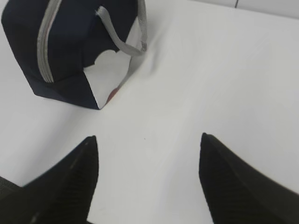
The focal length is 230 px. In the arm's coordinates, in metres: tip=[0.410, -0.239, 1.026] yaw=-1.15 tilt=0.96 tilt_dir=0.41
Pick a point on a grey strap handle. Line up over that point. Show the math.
Grey strap handle: at (112, 34)
Spot straight below the gripper: (143, 209)
Offset right in the picture ≈ -0.044 m
Offset up in the picture ≈ 0.221 m
Picture right, in the arm's axes = (cos(yaw), sin(yaw)) = (cos(-1.15), sin(-1.15)) = (0.408, -0.913)
Picture up, in the arm's axes = (-sin(yaw), cos(yaw)) = (0.913, 0.408)
Move = offset right · picture right + offset up · picture up = -0.044 · (0.408, -0.913) + 0.221 · (0.913, 0.408) = (0.184, 0.130) m
Goal = tip + move = (0.410, -0.239) + (0.184, 0.130) = (0.594, -0.109) m
Distance to move = √(0.184² + 0.130²) = 0.225 m
Lined up before moving (within 0.02 m)? 0.225 ≥ 0.02, so no
